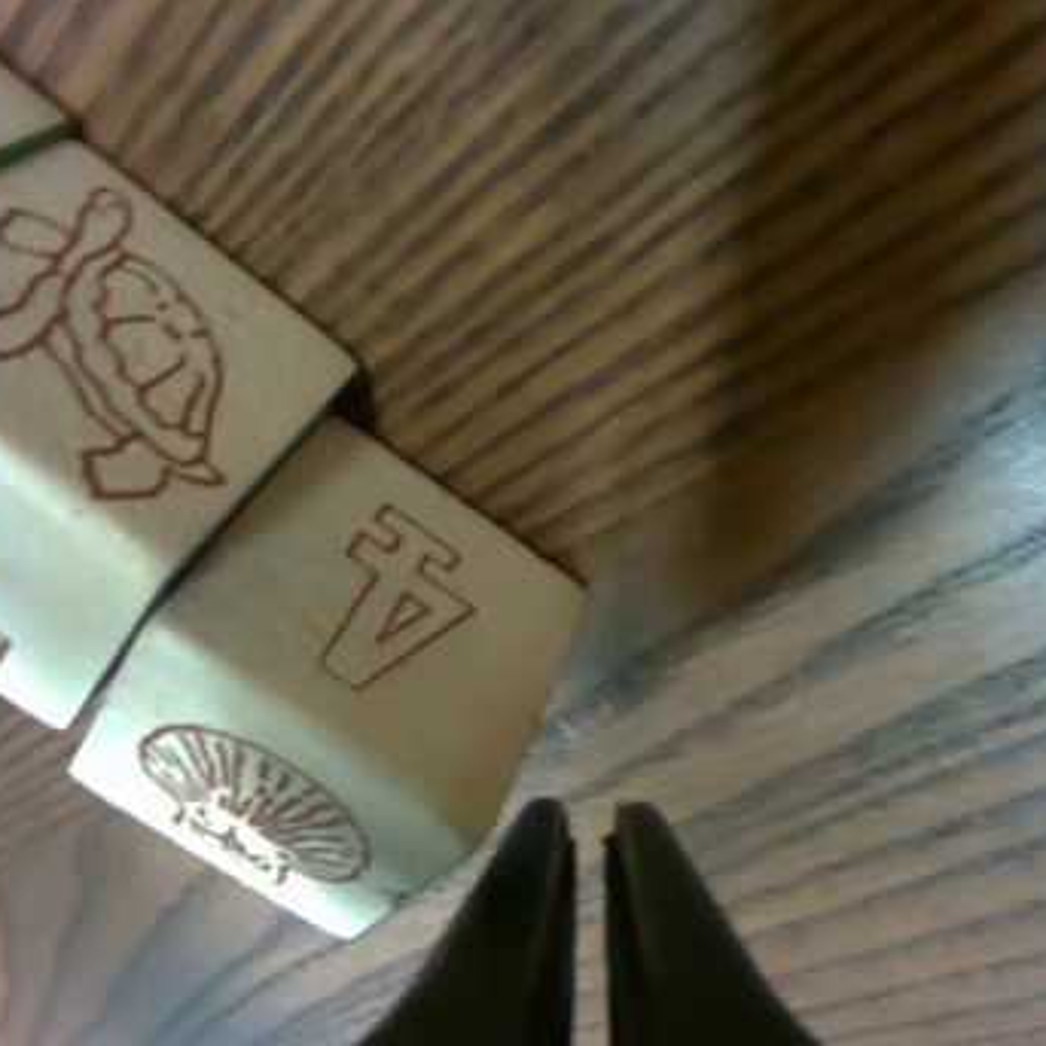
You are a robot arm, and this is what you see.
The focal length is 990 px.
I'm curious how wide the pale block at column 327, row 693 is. 29 mm
